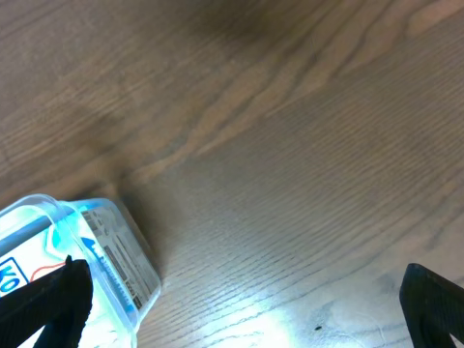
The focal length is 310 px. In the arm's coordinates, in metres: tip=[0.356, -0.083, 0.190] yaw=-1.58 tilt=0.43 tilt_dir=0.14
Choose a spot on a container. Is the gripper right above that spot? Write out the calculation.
Container: pixel (17, 246)
Spot straight below the gripper: (261, 210)
Gap right in the picture ~ -0.218 m
Gap up in the picture ~ -0.034 m
Picture right, in the arm's axes = (cos(yaw), sin(yaw)) = (cos(-1.58), sin(-1.58)) = (-0.009, -1.000)
Picture up, in the arm's axes = (-sin(yaw), cos(yaw)) = (1.000, -0.009)
Move = gap right * picture right + gap up * picture up = -0.218 * (-0.009, -1.000) + (-0.034) * (1.000, -0.009) = (-0.032, 0.218) m
Target = tip + move = (0.356, -0.083) + (-0.032, 0.218) = (0.324, 0.135) m
Distance to move = sqrt((-0.032)**2 + 0.218**2) = 0.220 m
Lined up (within 0.02 m)? 0.220 >= 0.02, so no
